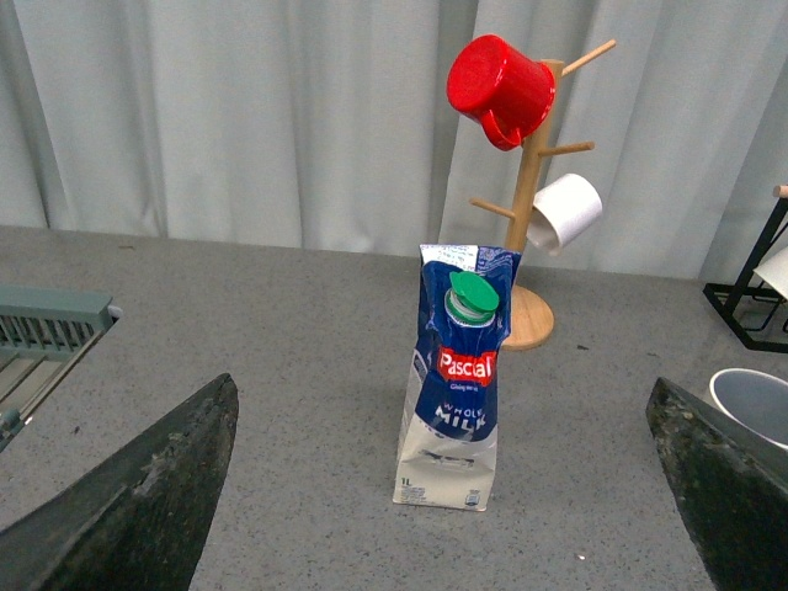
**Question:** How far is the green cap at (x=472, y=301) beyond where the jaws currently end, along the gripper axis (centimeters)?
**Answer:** approximately 16.9 centimeters

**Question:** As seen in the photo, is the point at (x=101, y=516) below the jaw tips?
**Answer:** yes

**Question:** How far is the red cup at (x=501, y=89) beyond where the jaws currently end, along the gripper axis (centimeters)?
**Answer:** approximately 35.7 centimeters

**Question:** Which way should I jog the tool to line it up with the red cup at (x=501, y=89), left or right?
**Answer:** right

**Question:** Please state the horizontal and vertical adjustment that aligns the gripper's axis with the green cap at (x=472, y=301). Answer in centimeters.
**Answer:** 3.7 centimeters right and 7.2 centimeters down

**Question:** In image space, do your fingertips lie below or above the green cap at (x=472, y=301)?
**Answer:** below

